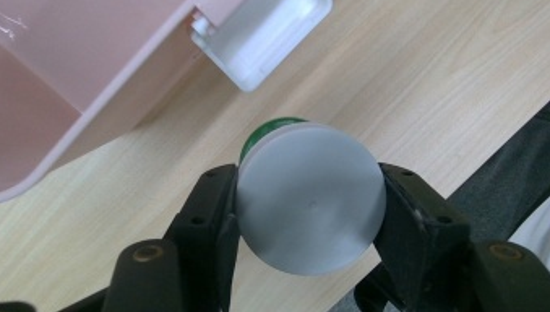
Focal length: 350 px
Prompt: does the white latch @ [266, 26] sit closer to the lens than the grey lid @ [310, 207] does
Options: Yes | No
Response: No

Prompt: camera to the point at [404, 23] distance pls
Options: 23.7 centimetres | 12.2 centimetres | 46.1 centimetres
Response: 23.7 centimetres

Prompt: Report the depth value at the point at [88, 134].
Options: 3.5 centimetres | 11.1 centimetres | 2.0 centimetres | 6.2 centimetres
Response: 11.1 centimetres

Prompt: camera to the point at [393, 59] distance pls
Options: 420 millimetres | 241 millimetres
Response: 241 millimetres

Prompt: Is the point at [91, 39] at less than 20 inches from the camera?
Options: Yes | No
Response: Yes

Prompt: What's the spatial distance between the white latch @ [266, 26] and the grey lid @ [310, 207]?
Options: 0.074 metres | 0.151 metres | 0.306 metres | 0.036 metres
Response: 0.074 metres

